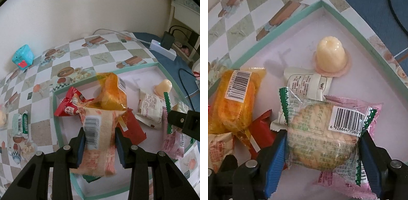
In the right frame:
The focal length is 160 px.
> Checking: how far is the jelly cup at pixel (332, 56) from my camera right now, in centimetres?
About 17.0 centimetres from the camera.
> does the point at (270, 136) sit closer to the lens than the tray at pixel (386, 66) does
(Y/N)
N
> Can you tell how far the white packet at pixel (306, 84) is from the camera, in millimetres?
I'd estimate 187 millimetres.
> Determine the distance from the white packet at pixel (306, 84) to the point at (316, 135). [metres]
It comes to 0.089 metres.
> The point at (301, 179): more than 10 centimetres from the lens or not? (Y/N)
Y
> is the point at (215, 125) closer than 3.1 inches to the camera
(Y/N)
N
